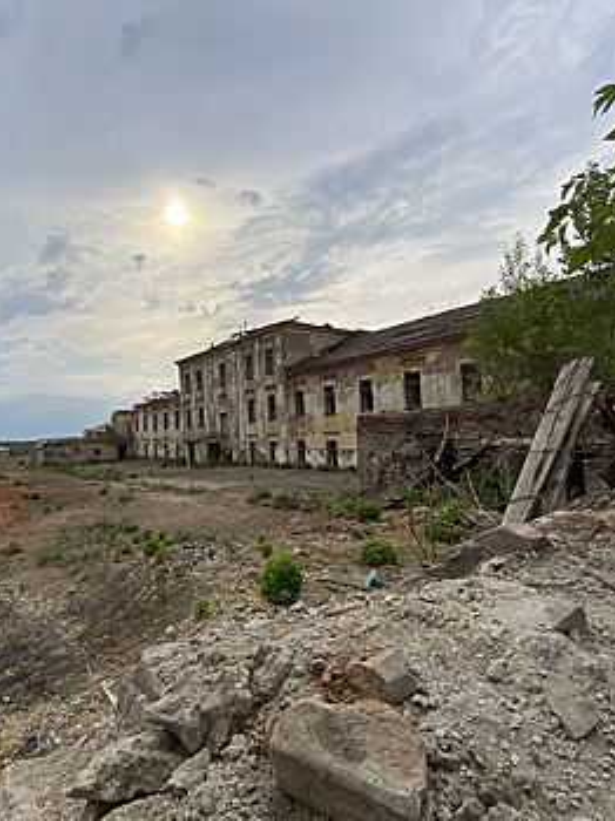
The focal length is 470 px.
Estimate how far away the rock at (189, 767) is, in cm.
223.0
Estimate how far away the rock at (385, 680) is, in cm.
218.2
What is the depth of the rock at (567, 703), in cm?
201.0
